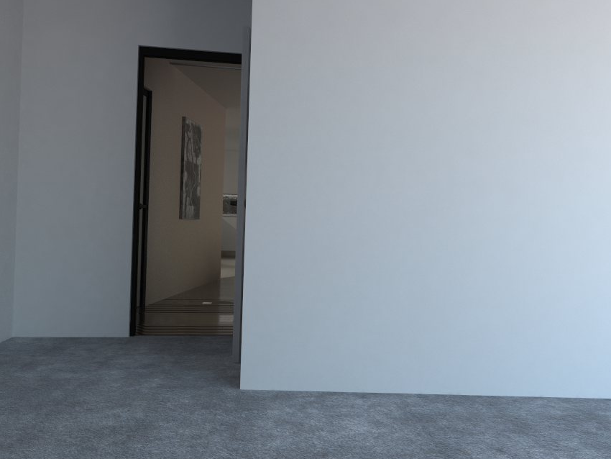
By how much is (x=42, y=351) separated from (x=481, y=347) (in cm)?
273

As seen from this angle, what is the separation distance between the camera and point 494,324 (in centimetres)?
317

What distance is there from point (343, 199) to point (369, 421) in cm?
110

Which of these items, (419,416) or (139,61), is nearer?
(419,416)

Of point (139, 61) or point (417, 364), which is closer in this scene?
point (417, 364)

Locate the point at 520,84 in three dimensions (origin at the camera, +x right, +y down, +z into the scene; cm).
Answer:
(110, -75, 315)

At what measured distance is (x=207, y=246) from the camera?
8712 millimetres

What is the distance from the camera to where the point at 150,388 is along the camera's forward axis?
3296mm

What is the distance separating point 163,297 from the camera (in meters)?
6.93

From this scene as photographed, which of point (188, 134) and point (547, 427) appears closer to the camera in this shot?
point (547, 427)

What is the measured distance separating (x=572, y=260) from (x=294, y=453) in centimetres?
173

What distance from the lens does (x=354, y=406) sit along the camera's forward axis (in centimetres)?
299

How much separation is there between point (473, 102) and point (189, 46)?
240 centimetres

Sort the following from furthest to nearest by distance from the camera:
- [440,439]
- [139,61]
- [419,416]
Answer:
[139,61] > [419,416] > [440,439]

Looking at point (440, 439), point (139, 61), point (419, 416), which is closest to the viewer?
point (440, 439)

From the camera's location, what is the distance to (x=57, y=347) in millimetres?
4306

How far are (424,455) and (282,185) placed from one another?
59.7 inches

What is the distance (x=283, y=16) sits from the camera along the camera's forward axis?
325cm

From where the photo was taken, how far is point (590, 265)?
10.2 feet

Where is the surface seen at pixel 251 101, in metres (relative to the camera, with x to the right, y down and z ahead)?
(-0.27, -0.66, 3.27)

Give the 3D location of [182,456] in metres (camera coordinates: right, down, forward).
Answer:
(-0.44, 0.82, 2.36)

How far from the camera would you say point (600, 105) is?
311 centimetres

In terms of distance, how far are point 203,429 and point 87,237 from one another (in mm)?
2440
